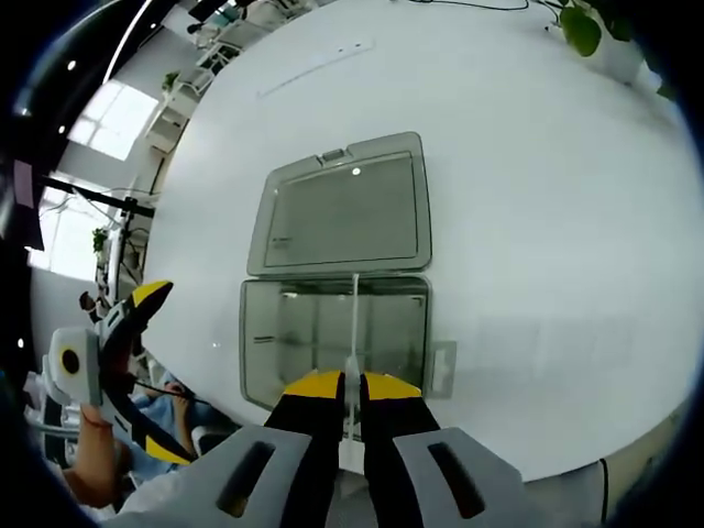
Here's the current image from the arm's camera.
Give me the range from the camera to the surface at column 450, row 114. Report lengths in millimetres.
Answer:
about 182 millimetres
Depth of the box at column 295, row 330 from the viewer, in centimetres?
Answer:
about 21.7 centimetres
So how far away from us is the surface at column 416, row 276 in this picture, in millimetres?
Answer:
about 131 millimetres
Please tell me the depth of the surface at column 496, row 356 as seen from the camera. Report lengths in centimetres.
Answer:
about 14.1 centimetres
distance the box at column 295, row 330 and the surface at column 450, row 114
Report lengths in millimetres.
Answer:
about 268 millimetres
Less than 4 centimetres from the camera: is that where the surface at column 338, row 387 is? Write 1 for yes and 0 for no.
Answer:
0
